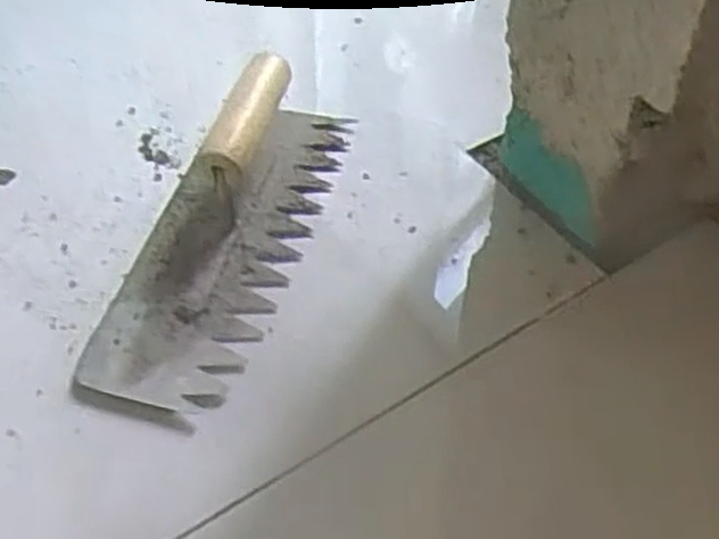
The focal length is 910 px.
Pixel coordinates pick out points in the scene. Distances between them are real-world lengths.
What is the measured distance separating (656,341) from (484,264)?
12.4 cm

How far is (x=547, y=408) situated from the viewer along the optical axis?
570mm

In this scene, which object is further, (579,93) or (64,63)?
(64,63)

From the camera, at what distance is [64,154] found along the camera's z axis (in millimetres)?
676

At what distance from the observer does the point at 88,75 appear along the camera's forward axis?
739 mm

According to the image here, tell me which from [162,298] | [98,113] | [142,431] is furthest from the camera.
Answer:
[98,113]

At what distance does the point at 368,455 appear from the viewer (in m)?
0.528

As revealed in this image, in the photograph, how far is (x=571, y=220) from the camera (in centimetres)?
62.2

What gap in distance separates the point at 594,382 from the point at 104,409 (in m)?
0.304

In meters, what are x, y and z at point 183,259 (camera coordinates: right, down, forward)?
(-0.116, -0.006, 0.601)

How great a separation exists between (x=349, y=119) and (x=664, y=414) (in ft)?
1.038

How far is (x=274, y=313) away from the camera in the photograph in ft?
1.893

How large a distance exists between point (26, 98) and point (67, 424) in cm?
32.2

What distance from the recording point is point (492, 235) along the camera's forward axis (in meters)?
0.625

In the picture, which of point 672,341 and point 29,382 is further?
point 672,341

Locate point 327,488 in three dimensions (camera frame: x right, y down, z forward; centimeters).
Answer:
(-1.8, 12.4, 51.4)

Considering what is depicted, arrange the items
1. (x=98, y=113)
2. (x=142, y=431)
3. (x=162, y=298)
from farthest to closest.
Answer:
1. (x=98, y=113)
2. (x=162, y=298)
3. (x=142, y=431)

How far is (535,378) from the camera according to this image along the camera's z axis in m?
0.570

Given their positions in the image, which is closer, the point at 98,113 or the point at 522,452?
the point at 522,452

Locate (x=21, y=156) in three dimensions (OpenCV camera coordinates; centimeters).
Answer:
(-25.1, -8.4, 68.2)

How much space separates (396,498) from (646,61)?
0.285 metres

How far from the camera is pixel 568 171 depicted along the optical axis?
23.76 inches

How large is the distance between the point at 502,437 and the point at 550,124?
20.6 cm
